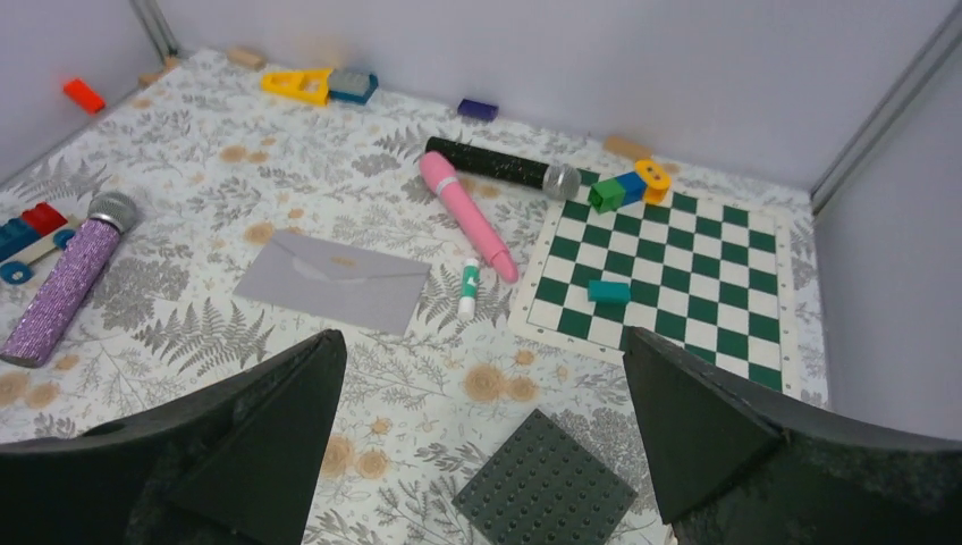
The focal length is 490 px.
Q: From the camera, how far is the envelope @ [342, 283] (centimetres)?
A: 61.2 cm
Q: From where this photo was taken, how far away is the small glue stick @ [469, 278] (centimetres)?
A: 60.3 cm
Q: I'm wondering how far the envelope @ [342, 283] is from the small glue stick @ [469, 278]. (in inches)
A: 6.3 in
